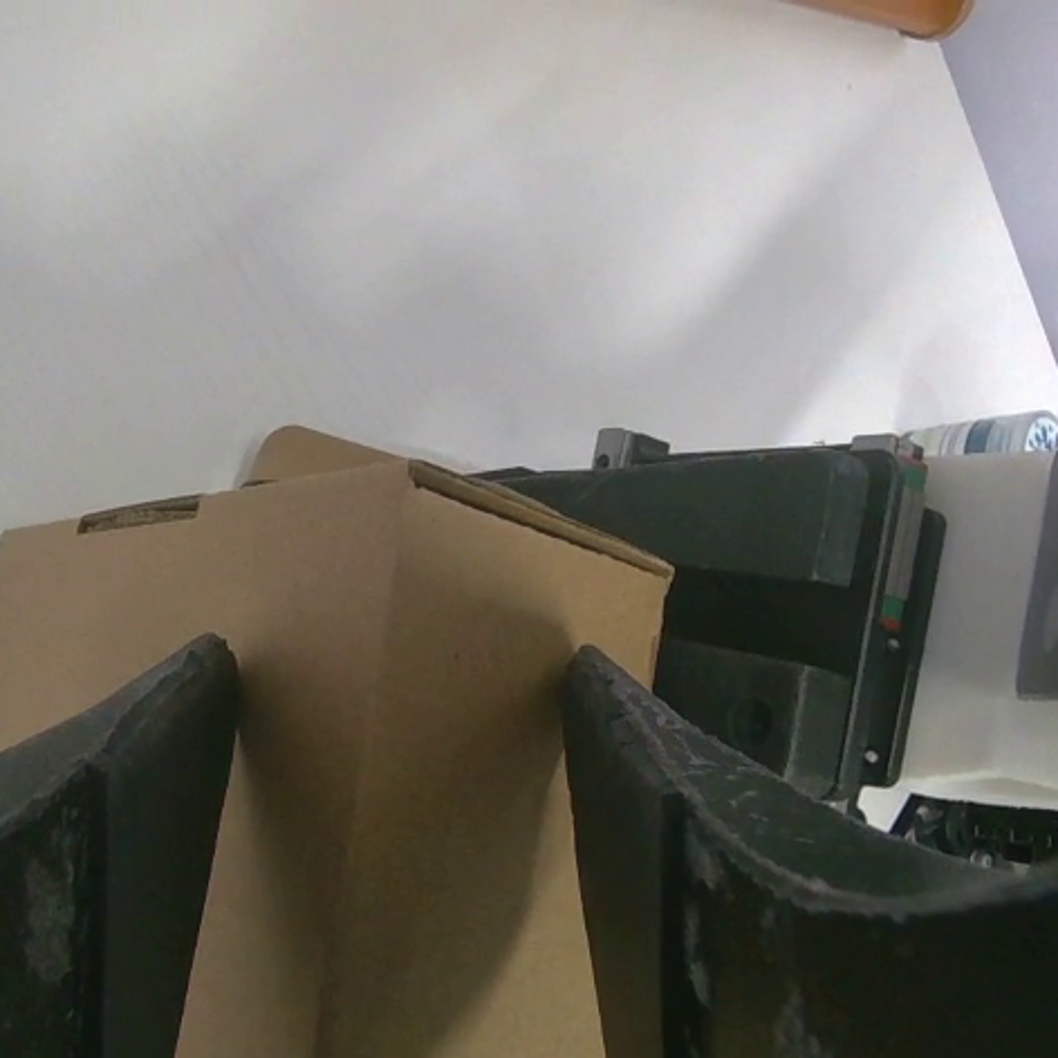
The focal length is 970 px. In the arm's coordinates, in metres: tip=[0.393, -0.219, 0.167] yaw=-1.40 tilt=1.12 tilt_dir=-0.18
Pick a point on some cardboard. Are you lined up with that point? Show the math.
Cardboard: at (400, 592)
Where the gripper would land if lowered vertically: (394, 657)
Error right in the image ≈ -0.014 m
Error up in the image ≈ 0.008 m
Image right, in the arm's axes = (cos(yaw), sin(yaw)) = (cos(-1.40), sin(-1.40)) = (0.170, -0.985)
Image up, in the arm's axes = (-sin(yaw), cos(yaw)) = (0.985, 0.170)
Move = error right × image right + error up × image up = -0.014 × (0.170, -0.985) + 0.008 × (0.985, 0.170) = (0.005, 0.015) m
New position = tip + move = (0.393, -0.219) + (0.005, 0.015) = (0.398, -0.204) m
Distance to move = √(0.005² + 0.015²) = 0.016 m
Lined up (within 0.02 m)? 0.016 < 0.02, so yes
